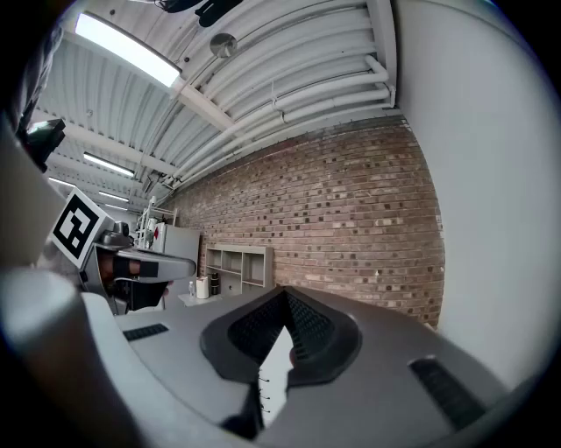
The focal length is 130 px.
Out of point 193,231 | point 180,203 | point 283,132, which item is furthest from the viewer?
point 180,203

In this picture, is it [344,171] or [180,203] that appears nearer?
[344,171]

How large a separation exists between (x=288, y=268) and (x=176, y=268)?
1021 mm

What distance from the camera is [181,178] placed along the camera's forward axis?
2.093m

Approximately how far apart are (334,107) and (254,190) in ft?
3.705

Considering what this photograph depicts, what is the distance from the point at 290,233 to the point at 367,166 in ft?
2.789

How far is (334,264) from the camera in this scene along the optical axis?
92.6 cm

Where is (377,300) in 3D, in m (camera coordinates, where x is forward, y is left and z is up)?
(0.733, -0.650, -0.537)

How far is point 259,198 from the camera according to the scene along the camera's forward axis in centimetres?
137.4

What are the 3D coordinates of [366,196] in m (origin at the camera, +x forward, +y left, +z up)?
(0.895, -0.625, 0.203)

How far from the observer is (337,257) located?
924 mm

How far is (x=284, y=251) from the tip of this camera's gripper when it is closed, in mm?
1048

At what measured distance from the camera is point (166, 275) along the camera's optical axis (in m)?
0.128

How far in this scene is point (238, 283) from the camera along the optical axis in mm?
1285

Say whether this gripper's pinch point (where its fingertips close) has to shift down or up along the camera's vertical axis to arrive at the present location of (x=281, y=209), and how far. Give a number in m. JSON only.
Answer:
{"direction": "up", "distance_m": 0.182}

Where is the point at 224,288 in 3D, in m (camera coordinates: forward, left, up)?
(1.365, 0.676, -0.748)

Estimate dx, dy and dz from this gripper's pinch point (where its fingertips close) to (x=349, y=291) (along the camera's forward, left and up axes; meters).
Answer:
(0.731, -0.478, -0.440)

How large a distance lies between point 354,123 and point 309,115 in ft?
1.445

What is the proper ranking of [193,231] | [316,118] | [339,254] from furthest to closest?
[193,231]
[316,118]
[339,254]

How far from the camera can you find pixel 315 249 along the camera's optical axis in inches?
40.00

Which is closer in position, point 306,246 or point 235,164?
point 306,246

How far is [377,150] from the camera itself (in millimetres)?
892

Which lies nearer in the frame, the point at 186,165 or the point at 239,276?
the point at 239,276

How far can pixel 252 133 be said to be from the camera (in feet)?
4.065

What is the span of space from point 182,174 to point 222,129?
136.0 cm

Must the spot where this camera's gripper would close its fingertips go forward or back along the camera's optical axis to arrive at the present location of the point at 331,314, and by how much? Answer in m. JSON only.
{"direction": "back", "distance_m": 0.051}

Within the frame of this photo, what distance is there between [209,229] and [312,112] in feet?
6.144
